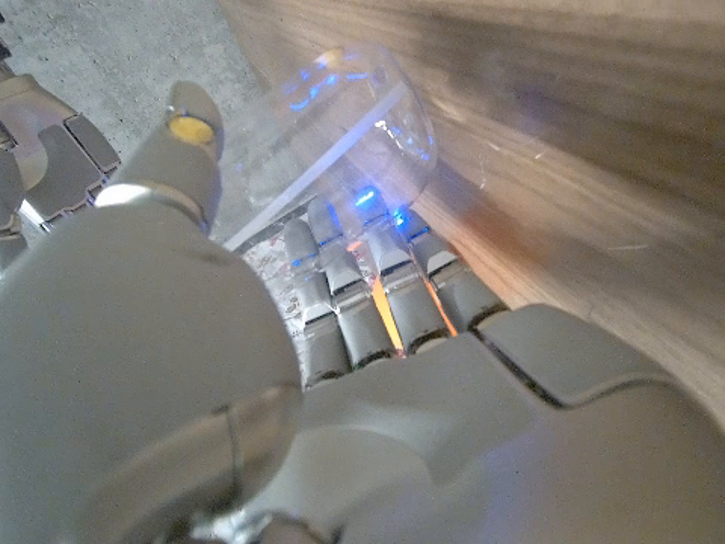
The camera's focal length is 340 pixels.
**How far do you reckon the surface at x=79, y=49 is from the surface at x=586, y=312 (inches)? No need to be exact.**
roughly 38 inches

**Find the distance between the surface at x=304, y=47 and the surface at x=120, y=117. I need it in inches. No need to be exact.**
Estimated: 27 inches.

**Hey, which is nearer the camera, the surface at x=56, y=206 or the surface at x=441, y=227?**
The surface at x=441, y=227 sits closer.

**Would the surface at x=304, y=47 be more than 20 inches from the camera in this shot?**
No.

**Is the surface at x=120, y=117 nearer than 54 inches to the camera or not?**
Yes.

**Tell me whether the surface at x=2, y=83 is closer to the camera than the surface at x=79, y=49.**
Yes.

